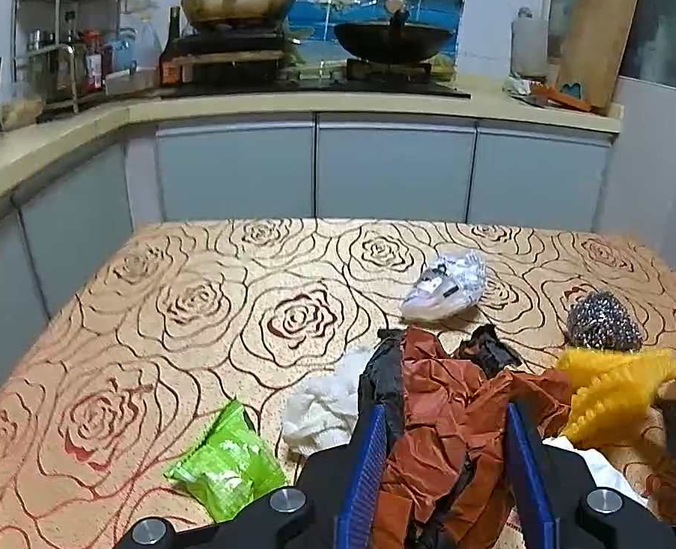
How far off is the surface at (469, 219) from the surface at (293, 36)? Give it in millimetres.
849 millimetres
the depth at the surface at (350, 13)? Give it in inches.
52.9 inches
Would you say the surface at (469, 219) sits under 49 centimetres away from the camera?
No
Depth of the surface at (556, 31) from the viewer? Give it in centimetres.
126.7 centimetres
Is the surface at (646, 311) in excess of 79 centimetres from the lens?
No
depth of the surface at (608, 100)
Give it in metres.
0.979 metres
